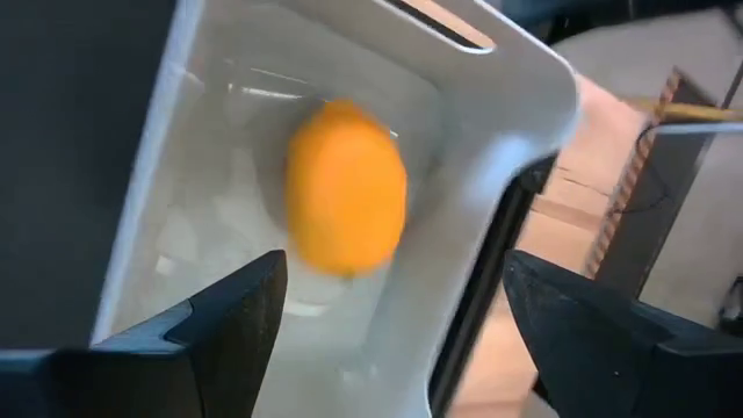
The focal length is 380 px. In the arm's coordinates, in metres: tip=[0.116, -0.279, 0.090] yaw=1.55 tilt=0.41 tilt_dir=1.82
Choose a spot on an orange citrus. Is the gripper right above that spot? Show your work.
Orange citrus: at (346, 203)
Where the gripper would land: (336, 216)
Error right in the picture ≈ 0.005 m
Error up in the picture ≈ 0.005 m
Picture right, in the arm's axes = (cos(yaw), sin(yaw)) = (cos(1.55), sin(1.55)) = (0.021, 1.000)
Picture up, in the arm's axes = (-sin(yaw), cos(yaw)) = (-1.000, 0.021)
Move = error right × picture right + error up × picture up = 0.005 × (0.021, 1.000) + 0.005 × (-1.000, 0.021) = (-0.005, 0.005) m
Target = tip + move = (0.116, -0.279) + (-0.005, 0.005) = (0.111, -0.274) m
Distance to move = √((-0.005)² + 0.005²) = 0.007 m
Lined up (within 0.02 m)? 0.007 < 0.02, so yes
